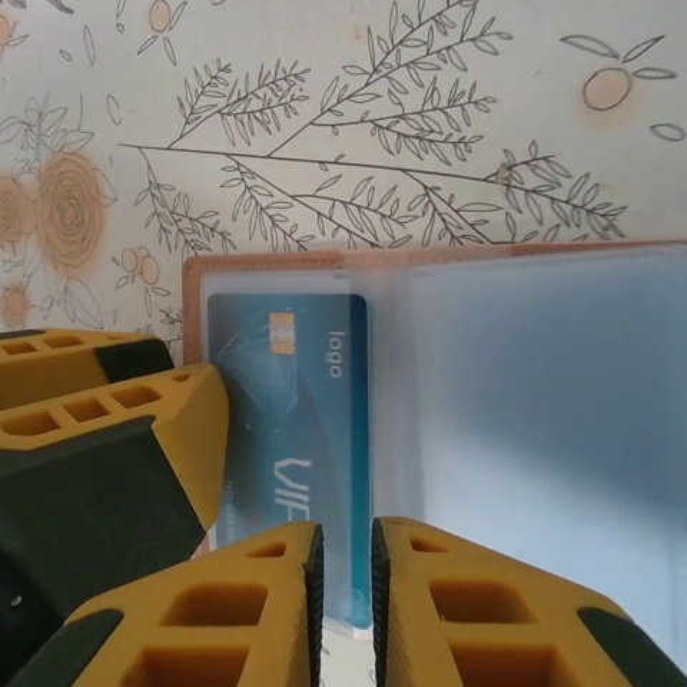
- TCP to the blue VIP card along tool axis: 2.5 in
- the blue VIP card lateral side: left
